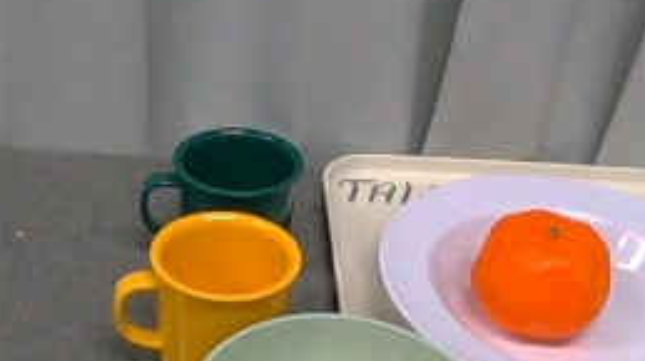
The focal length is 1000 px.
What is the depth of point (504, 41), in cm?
65.4
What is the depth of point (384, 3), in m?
0.646
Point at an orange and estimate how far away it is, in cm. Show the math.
Position in the image: (544, 267)
Endpoints: (479, 253), (606, 298)
Size in pixels = sqrt((606 - 479)**2 + (298 - 253)**2) = 135 px
Actual size ~ 7.1 cm
Distance = focal length * actual size / size in pixels = 1000 * 7.1 / 135 = 52.6 cm
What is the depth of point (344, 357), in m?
0.481
